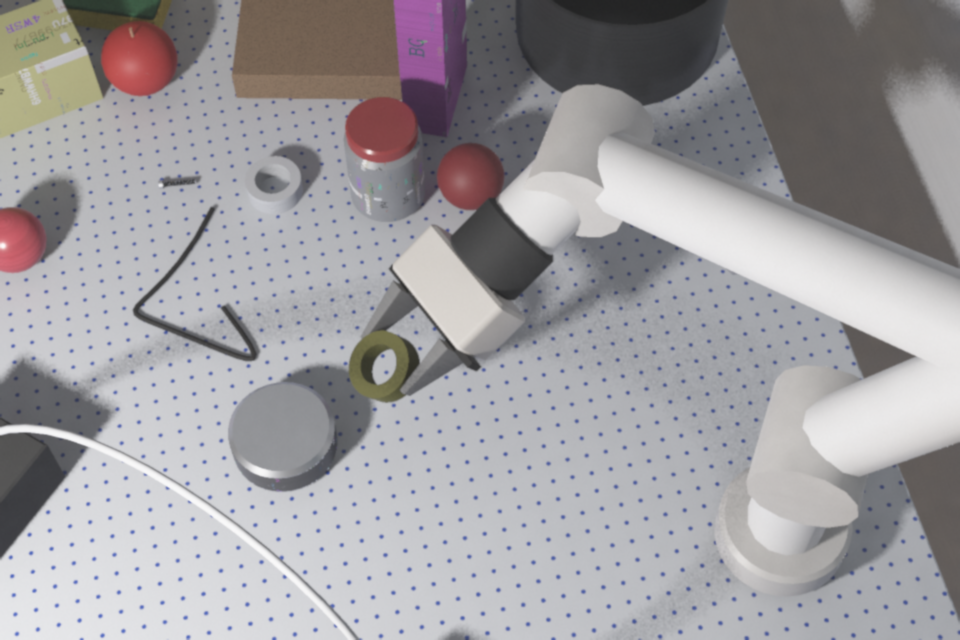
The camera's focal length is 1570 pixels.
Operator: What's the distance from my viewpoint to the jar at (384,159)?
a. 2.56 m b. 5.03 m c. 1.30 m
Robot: c
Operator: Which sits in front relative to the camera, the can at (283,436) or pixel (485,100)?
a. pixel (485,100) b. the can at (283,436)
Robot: b
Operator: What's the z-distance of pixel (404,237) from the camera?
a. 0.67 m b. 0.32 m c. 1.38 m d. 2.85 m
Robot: c
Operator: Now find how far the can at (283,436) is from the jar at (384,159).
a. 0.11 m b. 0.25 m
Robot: b
